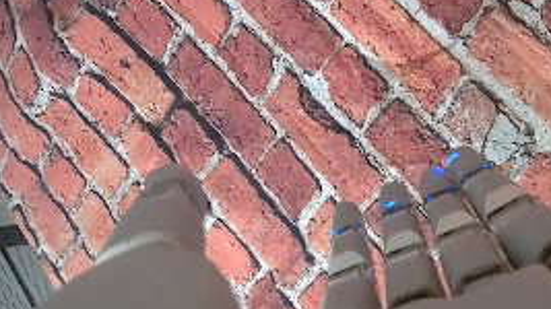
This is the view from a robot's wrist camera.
Of point (x=240, y=9) and point (x=372, y=215), which lies nearer to the camera?
Point (x=372, y=215).
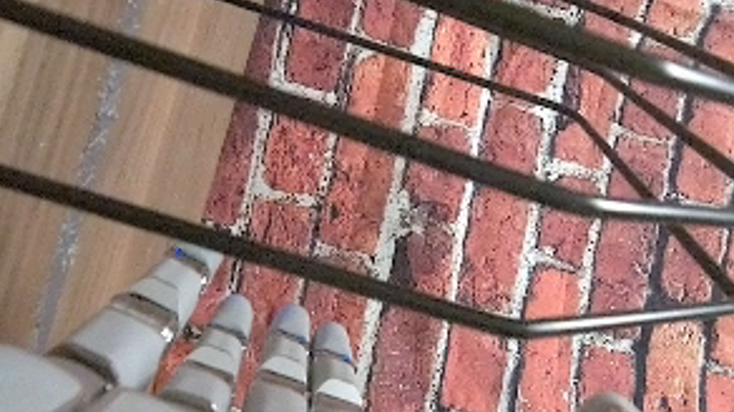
Of point (x=383, y=66) and point (x=38, y=114), which lies nearer to the camera?
Point (x=38, y=114).
